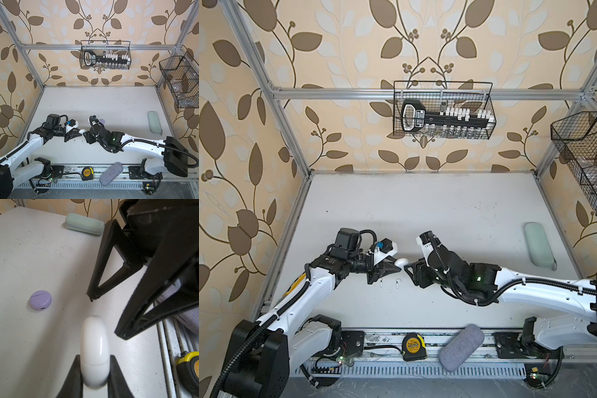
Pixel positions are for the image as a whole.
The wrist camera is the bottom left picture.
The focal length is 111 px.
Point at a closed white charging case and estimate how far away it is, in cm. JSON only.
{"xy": [95, 350], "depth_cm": 7.1}
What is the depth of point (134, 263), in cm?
13.7
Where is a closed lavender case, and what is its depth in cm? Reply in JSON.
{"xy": [40, 300], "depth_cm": 26.3}
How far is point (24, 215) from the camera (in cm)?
56.5
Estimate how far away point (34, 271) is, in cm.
34.4
